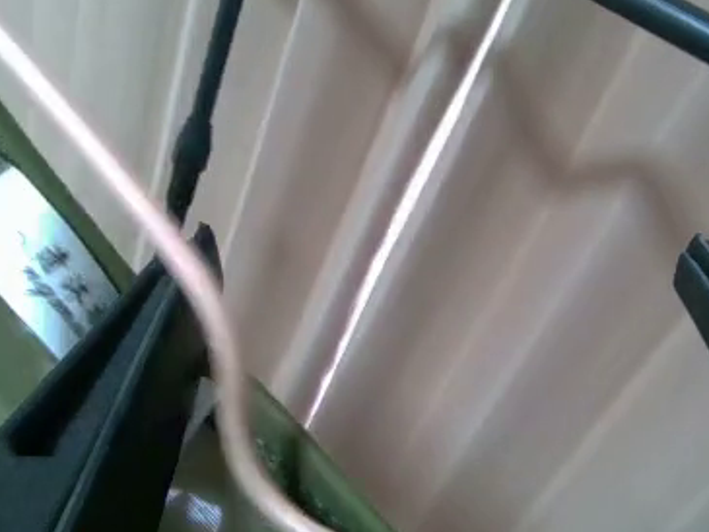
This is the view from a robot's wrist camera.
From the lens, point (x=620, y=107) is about 475 millimetres away.
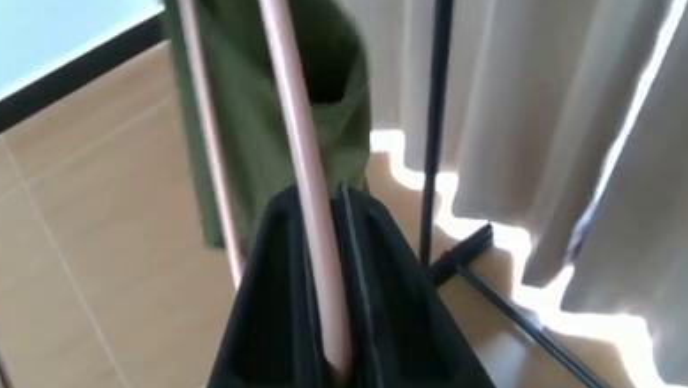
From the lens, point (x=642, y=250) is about 894 millimetres away.
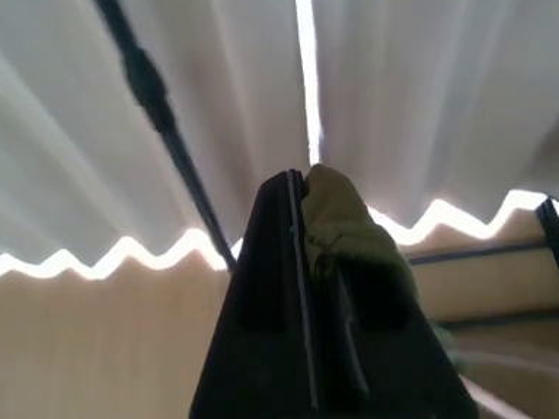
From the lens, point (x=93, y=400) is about 1119 millimetres away.
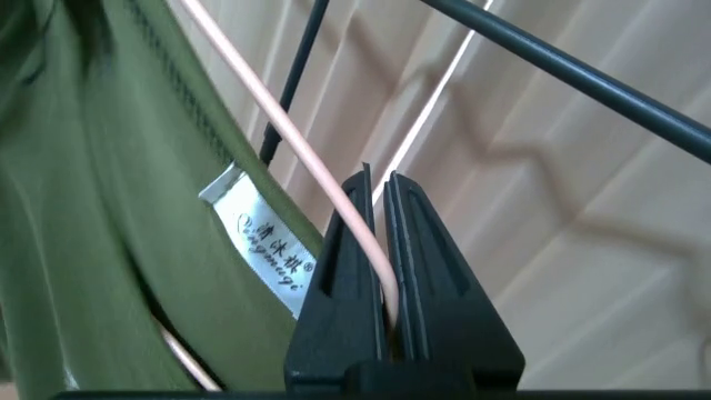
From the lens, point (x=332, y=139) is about 706 millimetres away.
